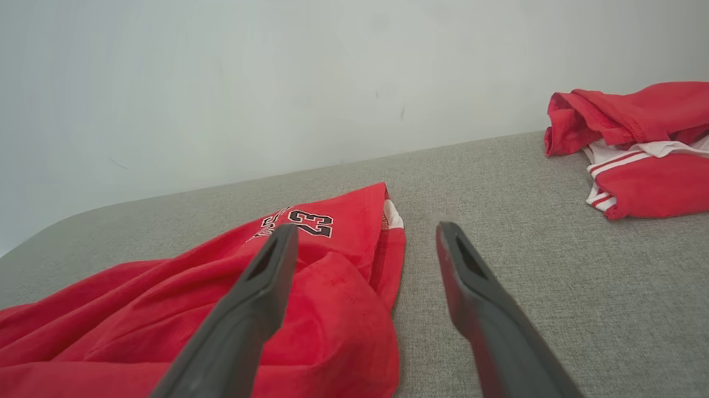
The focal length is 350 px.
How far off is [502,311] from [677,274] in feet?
0.511

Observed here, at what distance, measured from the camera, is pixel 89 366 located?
168 millimetres

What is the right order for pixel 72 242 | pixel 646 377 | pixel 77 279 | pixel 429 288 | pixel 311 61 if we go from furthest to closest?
1. pixel 311 61
2. pixel 72 242
3. pixel 77 279
4. pixel 429 288
5. pixel 646 377

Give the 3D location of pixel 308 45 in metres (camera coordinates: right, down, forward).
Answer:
(-0.063, -0.213, 0.502)

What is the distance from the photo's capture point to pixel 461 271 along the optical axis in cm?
8.6

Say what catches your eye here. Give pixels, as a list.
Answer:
- garment (209, 296)

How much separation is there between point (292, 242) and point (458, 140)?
458 millimetres

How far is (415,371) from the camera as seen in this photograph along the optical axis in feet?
0.518

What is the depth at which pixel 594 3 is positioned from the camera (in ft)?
1.315

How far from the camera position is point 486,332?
70mm

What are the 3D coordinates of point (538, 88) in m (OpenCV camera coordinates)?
(0.246, -0.149, 0.458)

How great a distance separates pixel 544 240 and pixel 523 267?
0.091 ft

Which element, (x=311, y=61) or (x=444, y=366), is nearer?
(x=444, y=366)

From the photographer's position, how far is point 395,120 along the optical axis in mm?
526

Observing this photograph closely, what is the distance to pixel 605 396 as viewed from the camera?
124 mm

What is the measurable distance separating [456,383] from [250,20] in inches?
20.52

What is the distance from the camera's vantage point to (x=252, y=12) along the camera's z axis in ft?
1.636

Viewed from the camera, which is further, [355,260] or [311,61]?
[311,61]
